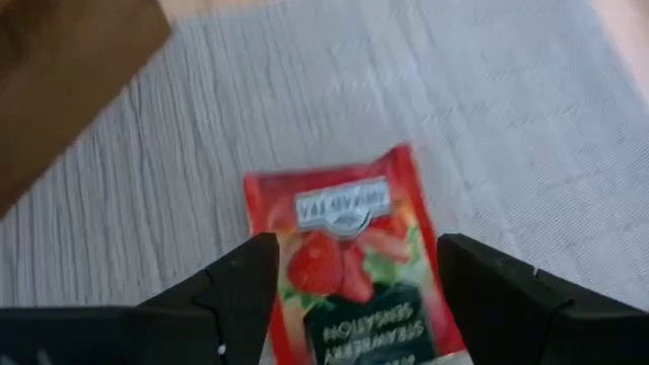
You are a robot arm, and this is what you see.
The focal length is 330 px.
In the robot's wrist image, does the tool tip move up or down to aim at the red strawberry sachet located at (361, 313)?
(a) up
(b) down
=> (b)
